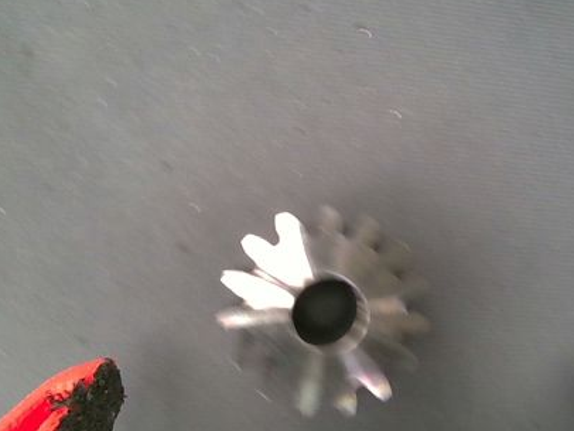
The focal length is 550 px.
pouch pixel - Not visible
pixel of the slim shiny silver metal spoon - Slim shiny silver metal spoon not found
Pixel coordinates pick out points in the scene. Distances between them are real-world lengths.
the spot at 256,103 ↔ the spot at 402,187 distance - 3.8cm
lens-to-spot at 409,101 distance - 12.8cm
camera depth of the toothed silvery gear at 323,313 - 10.5cm
